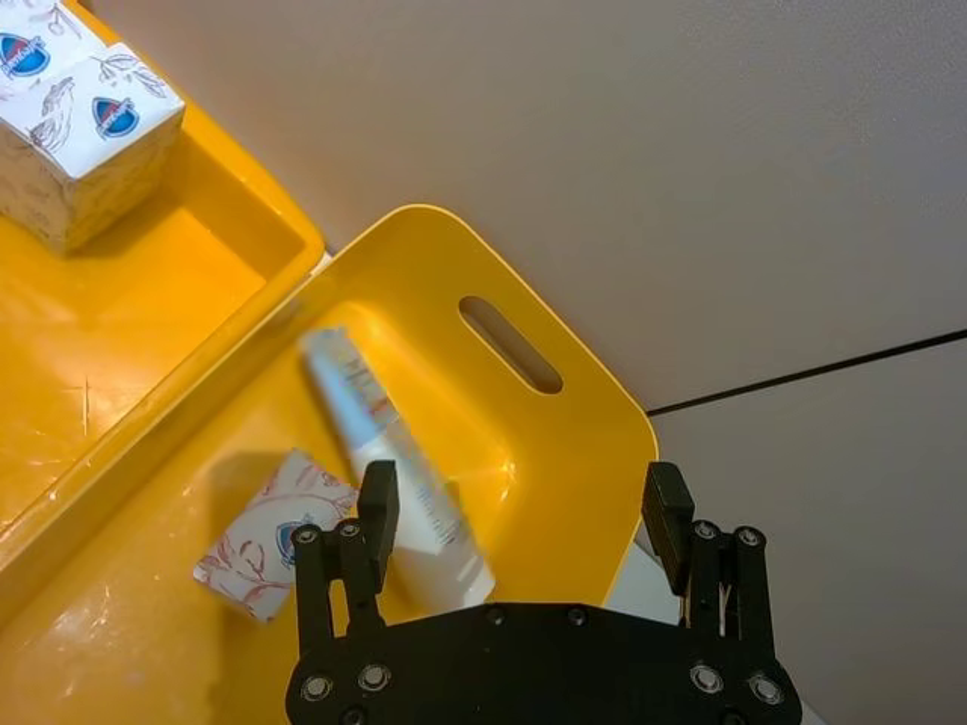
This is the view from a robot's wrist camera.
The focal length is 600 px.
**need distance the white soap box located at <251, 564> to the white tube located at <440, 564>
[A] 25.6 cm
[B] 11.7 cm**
[B]

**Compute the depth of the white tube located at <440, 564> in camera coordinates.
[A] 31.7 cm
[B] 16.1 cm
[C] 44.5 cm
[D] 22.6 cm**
[A]

